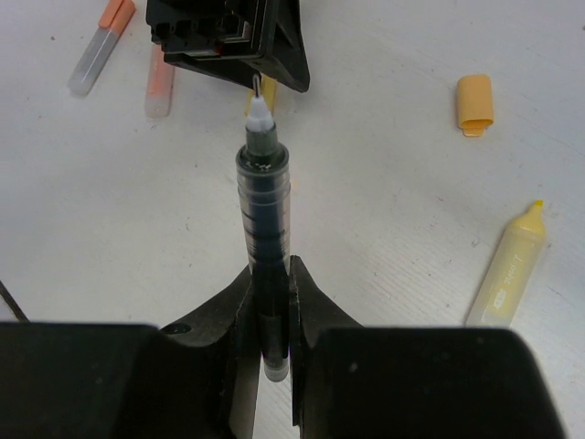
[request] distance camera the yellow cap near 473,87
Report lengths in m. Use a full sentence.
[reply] In camera coordinates, the yellow cap near 473,87 has a depth of 0.267 m.
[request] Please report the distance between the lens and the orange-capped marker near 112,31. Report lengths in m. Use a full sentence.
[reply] The orange-capped marker near 112,31 appears at a camera distance of 0.376 m.
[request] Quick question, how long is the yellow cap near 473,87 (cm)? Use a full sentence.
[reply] The longest measurement of the yellow cap near 473,87 is around 4.6 cm.
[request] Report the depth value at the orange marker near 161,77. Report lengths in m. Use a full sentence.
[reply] The orange marker near 161,77 appears at a camera distance of 0.342 m.
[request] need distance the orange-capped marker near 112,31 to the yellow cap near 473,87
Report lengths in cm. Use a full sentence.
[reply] Measured in 3D, the distance from the orange-capped marker near 112,31 to the yellow cap near 473,87 is 36.0 cm.
